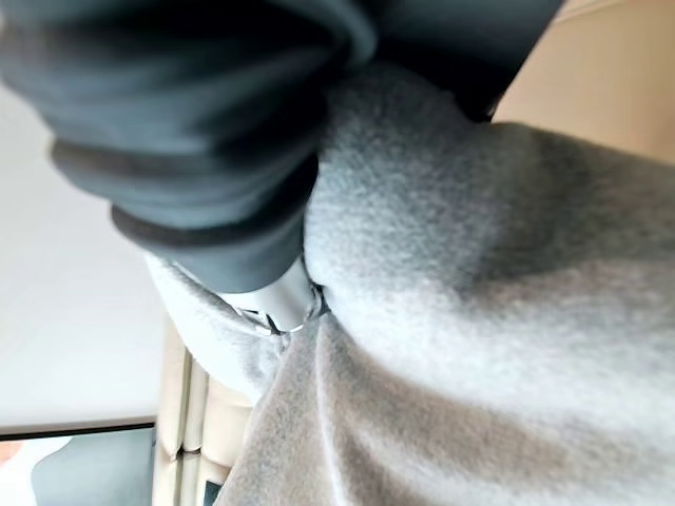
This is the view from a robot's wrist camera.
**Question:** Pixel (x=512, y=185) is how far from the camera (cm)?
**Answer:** 6.7cm

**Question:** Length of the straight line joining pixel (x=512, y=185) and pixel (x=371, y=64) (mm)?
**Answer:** 37mm

